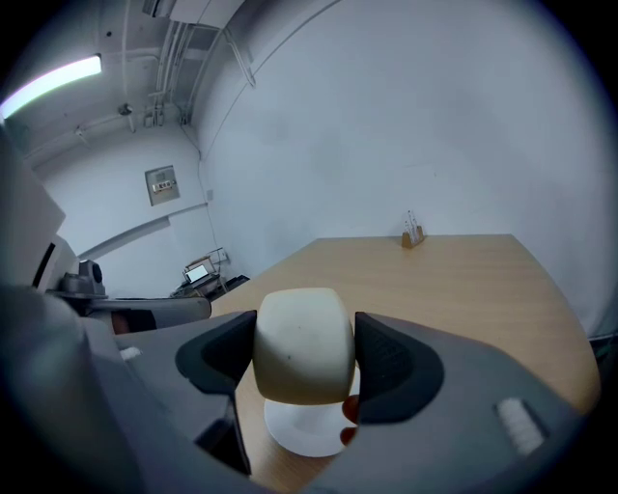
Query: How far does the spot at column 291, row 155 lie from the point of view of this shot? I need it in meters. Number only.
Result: 0.805
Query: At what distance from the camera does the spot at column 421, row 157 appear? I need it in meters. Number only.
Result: 0.428
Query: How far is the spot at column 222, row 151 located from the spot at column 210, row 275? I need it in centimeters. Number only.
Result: 150.9
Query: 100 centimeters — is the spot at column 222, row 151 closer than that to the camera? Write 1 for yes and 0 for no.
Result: 0
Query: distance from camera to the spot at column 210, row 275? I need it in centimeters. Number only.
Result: 170.1
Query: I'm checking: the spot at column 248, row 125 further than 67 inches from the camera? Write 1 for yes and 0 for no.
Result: 0
